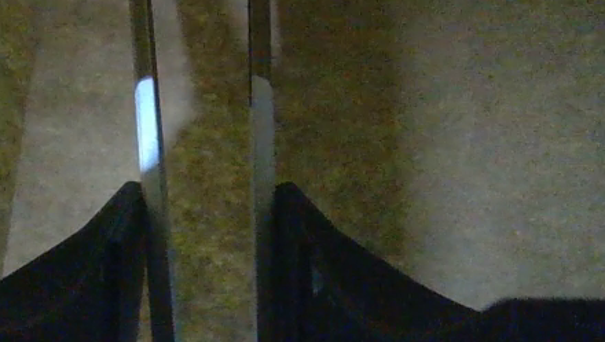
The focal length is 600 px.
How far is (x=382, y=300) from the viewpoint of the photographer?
76mm

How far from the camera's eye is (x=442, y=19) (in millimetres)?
173

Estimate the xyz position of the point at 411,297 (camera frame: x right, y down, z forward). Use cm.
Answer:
(1.3, 1.6, 7.9)

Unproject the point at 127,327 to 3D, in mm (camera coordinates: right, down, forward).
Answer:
(-30, 26, 99)

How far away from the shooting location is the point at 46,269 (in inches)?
3.29

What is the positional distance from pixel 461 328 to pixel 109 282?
5.9cm

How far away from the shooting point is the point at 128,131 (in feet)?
0.55

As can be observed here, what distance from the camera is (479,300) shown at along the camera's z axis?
6.30 inches

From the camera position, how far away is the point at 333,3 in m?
0.17

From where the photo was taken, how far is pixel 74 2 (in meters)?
0.17

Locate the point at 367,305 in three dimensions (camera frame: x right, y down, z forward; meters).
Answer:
(0.007, 0.016, 0.073)

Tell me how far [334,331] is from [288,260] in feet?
0.13

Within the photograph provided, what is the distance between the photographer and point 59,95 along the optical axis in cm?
16.9

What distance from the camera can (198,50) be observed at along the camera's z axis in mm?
172
